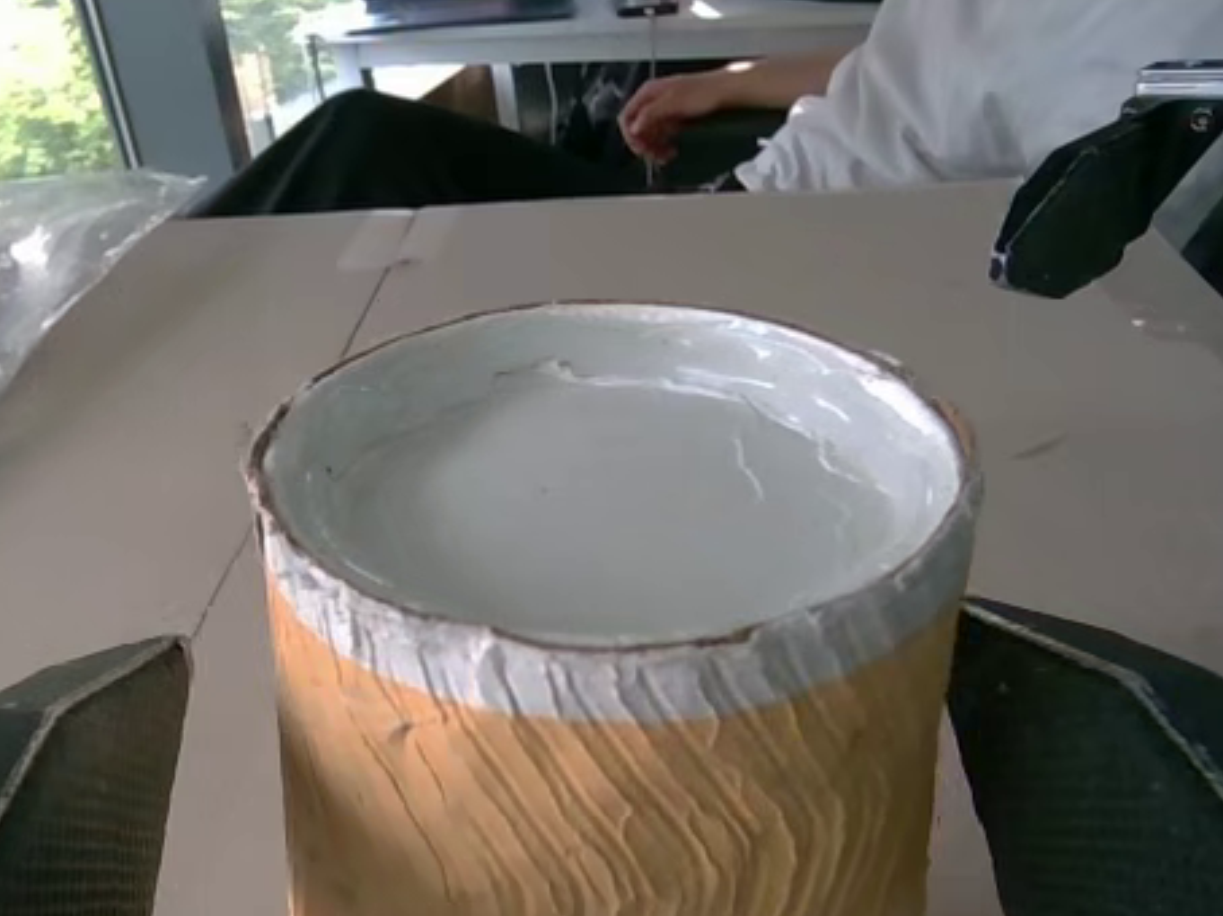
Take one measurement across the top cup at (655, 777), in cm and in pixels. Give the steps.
Real size ≈ 5.1 cm
Edge pixels: (284, 777), (933, 777)
Size in pixels = 933 − 284 = 649 px
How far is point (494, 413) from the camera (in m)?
0.102
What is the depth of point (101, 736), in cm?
8.0
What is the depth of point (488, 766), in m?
0.070
